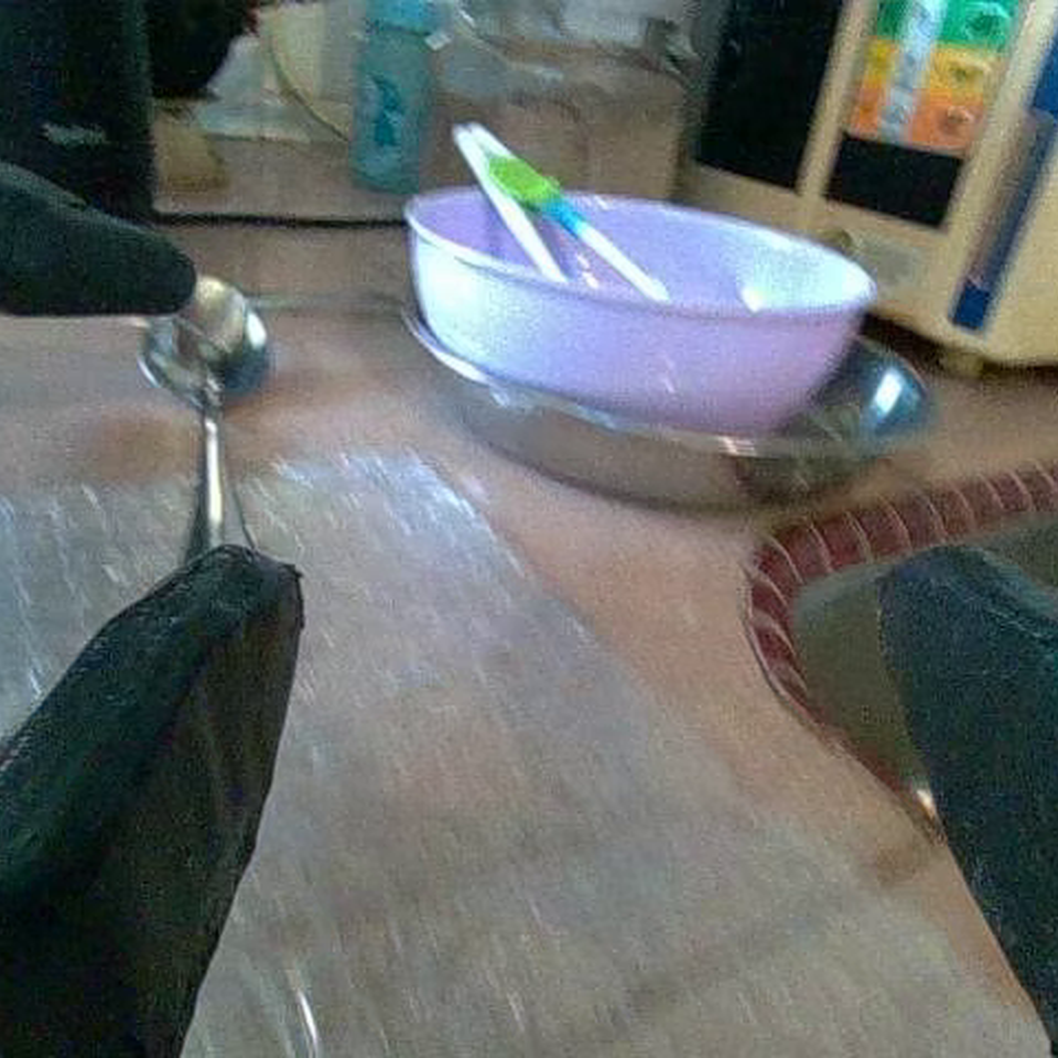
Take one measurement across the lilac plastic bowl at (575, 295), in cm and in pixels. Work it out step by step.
Actual span ≈ 12.8 cm
Edge pixels: (413, 263), (846, 350)
Span in the image = √((846 - 413)² + (350 - 263)²) = 442 px
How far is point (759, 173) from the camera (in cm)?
47.6
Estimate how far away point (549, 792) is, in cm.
15.6
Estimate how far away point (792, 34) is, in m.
0.447
